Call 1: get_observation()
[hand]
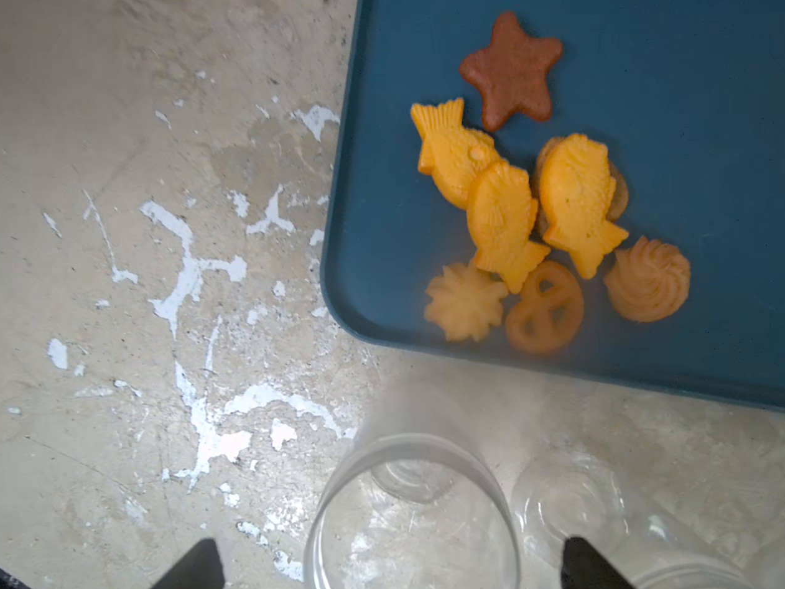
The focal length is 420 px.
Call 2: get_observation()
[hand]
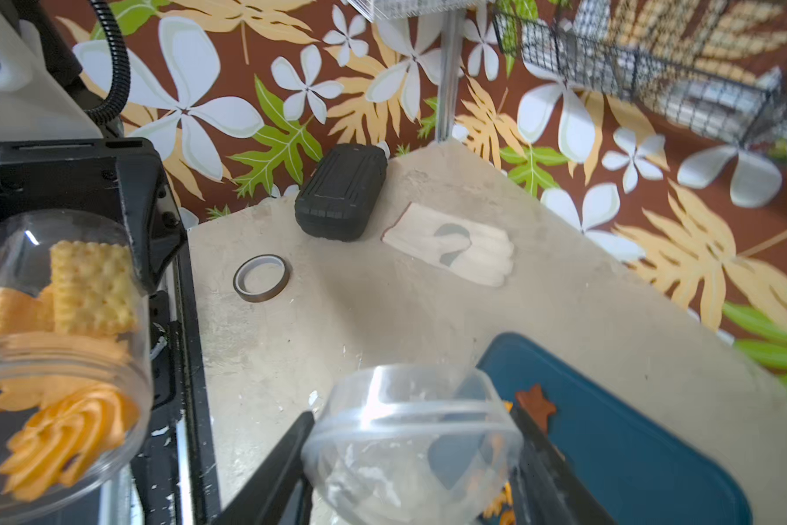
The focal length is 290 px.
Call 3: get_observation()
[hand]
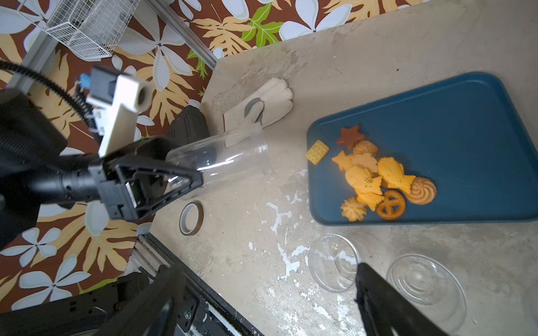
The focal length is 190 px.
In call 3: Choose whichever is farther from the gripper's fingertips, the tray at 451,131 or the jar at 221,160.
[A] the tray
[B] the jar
[A] the tray
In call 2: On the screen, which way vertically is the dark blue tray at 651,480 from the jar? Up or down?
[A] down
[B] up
[A] down
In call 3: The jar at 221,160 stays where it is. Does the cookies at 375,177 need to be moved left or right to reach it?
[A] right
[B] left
[B] left
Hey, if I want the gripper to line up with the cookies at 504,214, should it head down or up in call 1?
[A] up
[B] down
[A] up
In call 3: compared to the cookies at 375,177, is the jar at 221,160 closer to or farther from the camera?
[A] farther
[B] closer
[B] closer
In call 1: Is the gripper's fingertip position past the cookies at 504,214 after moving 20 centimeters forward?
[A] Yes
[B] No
[A] Yes
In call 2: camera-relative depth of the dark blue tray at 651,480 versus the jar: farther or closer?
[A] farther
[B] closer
[A] farther
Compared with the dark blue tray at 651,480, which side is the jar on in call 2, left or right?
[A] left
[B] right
[A] left
